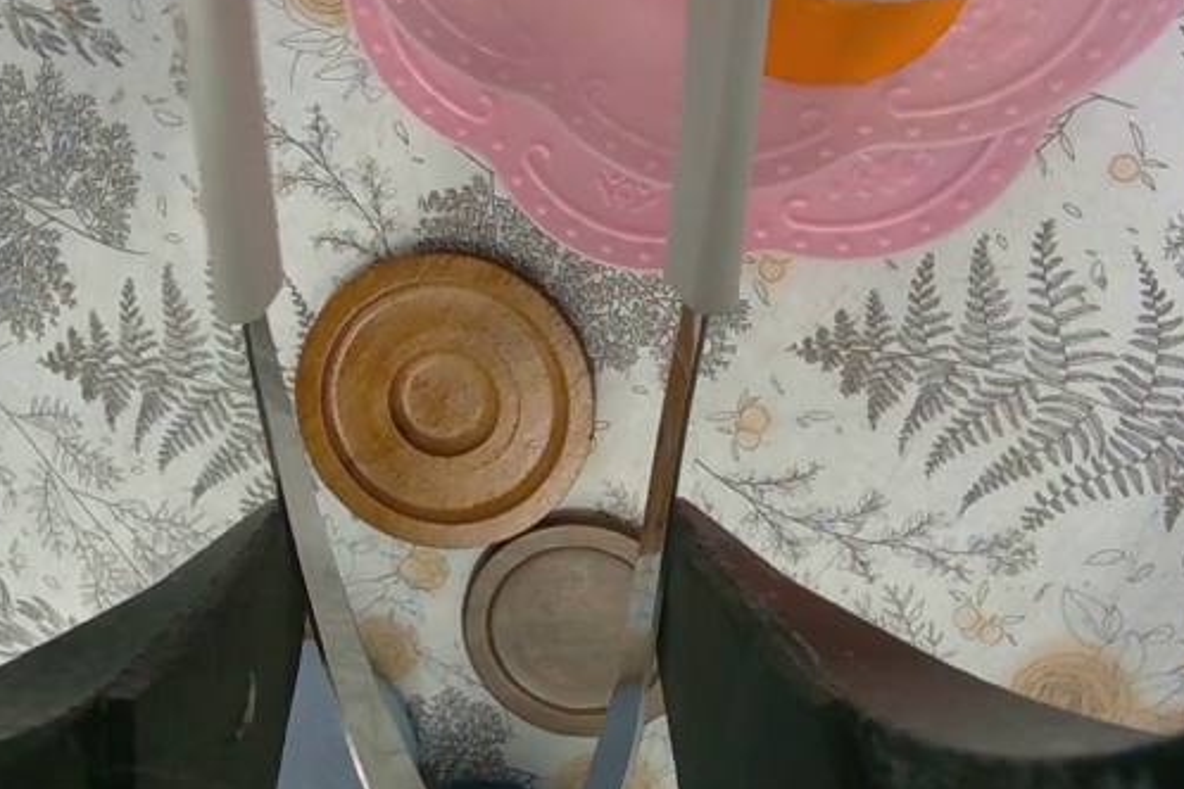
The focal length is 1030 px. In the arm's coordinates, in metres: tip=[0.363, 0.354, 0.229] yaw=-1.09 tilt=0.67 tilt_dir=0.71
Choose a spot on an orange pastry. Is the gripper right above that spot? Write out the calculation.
Orange pastry: pixel (840, 41)
Going straight down, the gripper lands at: (596, 306)
Offset right in the picture ≈ 0.059 m
Offset up in the picture ≈ 0.075 m
Picture right, in the arm's axes = (cos(yaw), sin(yaw)) = (cos(-1.09), sin(-1.09)) = (0.462, -0.887)
Picture up, in the arm's axes = (-sin(yaw), cos(yaw)) = (0.887, 0.462)
Move = offset right × picture right + offset up × picture up = 0.059 × (0.462, -0.887) + 0.075 × (0.887, 0.462) = (0.094, -0.018) m
Goal = tip + move = (0.363, 0.354) + (0.094, -0.018) = (0.457, 0.336) m
Length of the move = √(0.094² + (-0.018)²) = 0.096 m
Lined up (within 0.02 m)? 0.096 ≥ 0.02, so no
